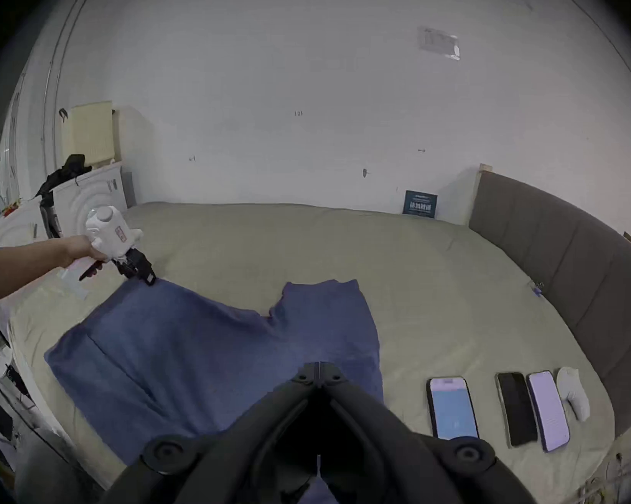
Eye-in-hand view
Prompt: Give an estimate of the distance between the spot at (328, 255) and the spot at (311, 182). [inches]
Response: 23.5 inches

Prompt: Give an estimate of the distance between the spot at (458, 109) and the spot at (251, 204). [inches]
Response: 46.1 inches

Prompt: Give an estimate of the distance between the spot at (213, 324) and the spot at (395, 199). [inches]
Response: 39.4 inches

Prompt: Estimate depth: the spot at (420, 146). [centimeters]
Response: The camera is 91.1 centimeters from the spot at (420, 146).

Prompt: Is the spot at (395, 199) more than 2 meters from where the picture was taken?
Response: no

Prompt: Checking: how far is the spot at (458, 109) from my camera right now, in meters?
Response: The camera is 0.780 meters from the spot at (458, 109).

